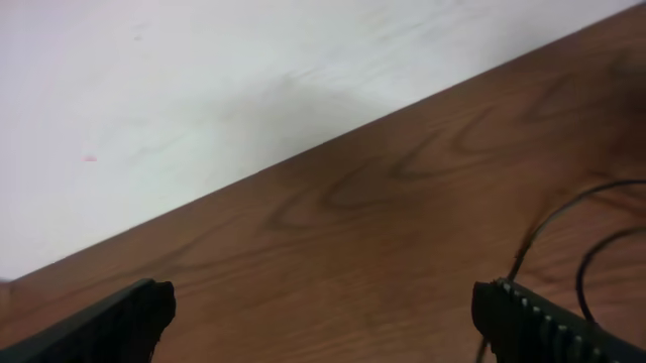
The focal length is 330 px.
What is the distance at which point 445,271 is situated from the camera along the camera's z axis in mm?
397

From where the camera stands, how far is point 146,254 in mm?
538

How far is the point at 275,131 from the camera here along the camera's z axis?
485mm

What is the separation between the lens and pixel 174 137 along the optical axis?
0.439m

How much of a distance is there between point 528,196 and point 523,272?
98 mm

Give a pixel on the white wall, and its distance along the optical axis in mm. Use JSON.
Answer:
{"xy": [202, 91], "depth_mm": 395}

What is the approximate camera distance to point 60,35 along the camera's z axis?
0.302 meters

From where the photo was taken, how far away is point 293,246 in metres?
0.470

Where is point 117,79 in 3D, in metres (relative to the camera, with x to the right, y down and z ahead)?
(-0.225, -0.111, 0.351)

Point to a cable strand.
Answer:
(558, 211)

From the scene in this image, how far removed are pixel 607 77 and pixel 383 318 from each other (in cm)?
45.3

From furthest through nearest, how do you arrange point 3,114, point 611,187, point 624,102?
point 624,102
point 611,187
point 3,114

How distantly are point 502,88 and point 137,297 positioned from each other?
1.789 ft

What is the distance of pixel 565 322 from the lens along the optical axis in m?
0.069

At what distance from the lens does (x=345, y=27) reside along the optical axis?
15.06 inches

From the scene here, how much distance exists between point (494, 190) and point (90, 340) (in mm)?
451

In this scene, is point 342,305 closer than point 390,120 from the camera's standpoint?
Yes

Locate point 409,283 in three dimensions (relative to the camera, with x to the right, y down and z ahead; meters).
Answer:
(0.103, 0.126, 0.403)

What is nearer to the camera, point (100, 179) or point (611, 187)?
point (611, 187)
